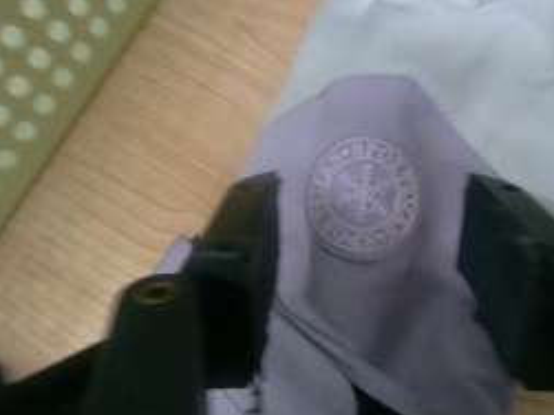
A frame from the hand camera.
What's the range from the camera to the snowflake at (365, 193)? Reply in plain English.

9.5 cm or so.

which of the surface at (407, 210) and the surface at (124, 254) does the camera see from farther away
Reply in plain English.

That would be the surface at (124, 254).

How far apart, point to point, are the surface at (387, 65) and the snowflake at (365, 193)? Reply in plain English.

Around 3.5 cm, point to point.

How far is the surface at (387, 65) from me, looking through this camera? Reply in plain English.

That's 11.0 cm.

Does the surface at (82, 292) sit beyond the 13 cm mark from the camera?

yes

